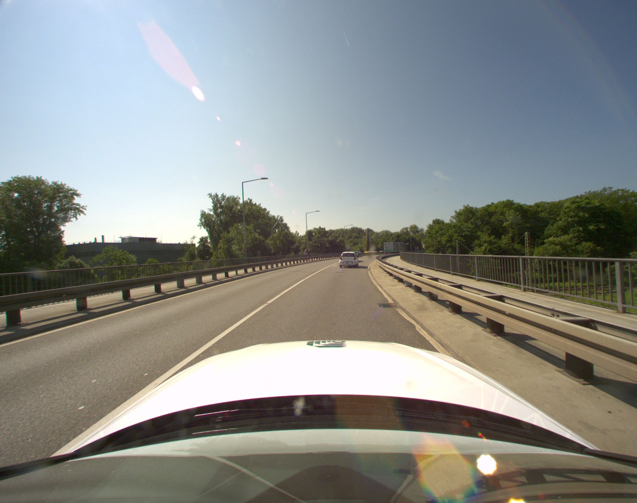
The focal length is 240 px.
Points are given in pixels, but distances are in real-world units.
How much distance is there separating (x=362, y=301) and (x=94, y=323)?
6512 mm

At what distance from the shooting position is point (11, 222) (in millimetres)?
56312

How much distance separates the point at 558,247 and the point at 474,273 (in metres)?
64.3

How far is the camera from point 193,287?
32.6 ft

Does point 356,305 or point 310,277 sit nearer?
point 356,305

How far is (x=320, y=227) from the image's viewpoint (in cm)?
7048

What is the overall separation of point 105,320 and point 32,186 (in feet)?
321

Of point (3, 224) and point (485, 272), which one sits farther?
point (3, 224)

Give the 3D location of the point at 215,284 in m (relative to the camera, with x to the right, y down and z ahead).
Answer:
(-5.13, 1.62, 11.41)

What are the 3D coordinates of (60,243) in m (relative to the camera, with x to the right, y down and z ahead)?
(-83.83, -2.26, 76.07)

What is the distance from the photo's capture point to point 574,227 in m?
64.2

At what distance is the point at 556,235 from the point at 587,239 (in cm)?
619

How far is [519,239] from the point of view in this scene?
238ft

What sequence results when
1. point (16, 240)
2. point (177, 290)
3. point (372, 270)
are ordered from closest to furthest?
point (177, 290) < point (372, 270) < point (16, 240)

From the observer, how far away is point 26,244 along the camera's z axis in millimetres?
59077

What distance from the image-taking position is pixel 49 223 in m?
69.0

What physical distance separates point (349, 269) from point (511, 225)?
78.4m

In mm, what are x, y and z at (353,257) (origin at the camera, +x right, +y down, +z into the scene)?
(2695, 671, 21347)

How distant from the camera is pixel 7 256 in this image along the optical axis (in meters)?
57.0

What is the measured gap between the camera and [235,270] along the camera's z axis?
15.6 metres

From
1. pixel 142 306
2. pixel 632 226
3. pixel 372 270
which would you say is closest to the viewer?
pixel 142 306

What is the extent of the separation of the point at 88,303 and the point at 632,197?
112105 mm

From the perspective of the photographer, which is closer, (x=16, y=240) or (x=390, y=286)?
(x=390, y=286)
